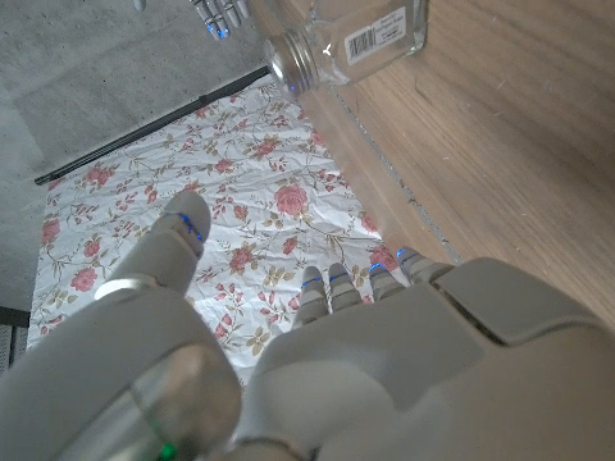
- Measure how much further back the spot at pixel <58, 60> is relative to the spot at pixel <282, 301>. Reply in plain English.
- I'd say 28.6 cm.
- How far is the spot at pixel <144, 105> from where the picture was taken? Reply in plain English.
- I'd estimate 100.8 cm.
- From the camera, how far is the spot at pixel <313, 155>? Reply in plain English.
- I'd estimate 75.0 cm.
- Can you estimate how far the spot at pixel <144, 105> is from the spot at pixel <58, 60>? Reply in plain English.
- Best guess: 20.5 cm.
